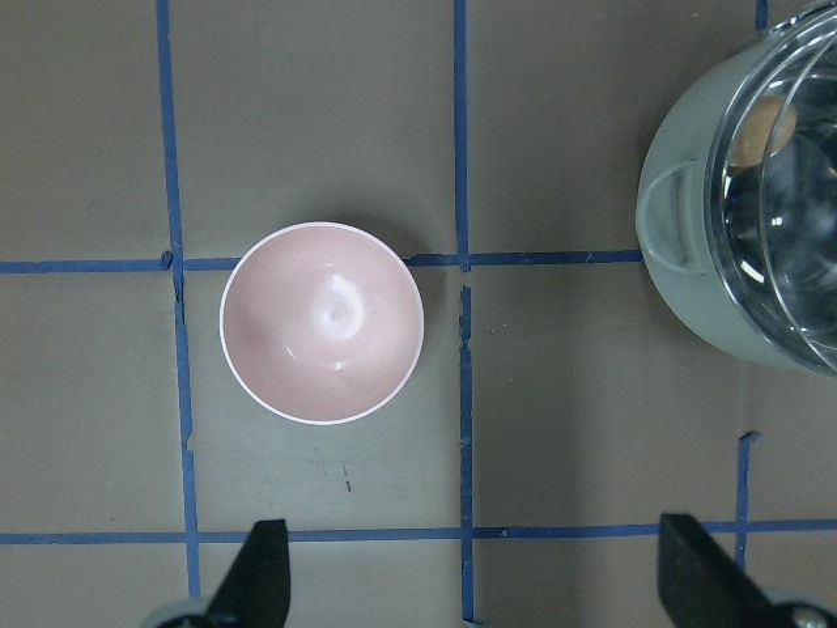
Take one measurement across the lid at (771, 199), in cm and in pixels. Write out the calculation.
Real size ≈ 17.9 cm
Edge pixels: (771, 49), (771, 343)
Apparent size = 343 − 49 = 294 px
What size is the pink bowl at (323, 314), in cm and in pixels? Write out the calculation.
Real size ≈ 14.6 cm
Edge pixels: (220, 323), (423, 323)
Apparent size = 423 − 220 = 203 px
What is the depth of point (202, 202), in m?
0.501
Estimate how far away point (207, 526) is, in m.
0.529
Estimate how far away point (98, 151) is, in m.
0.496
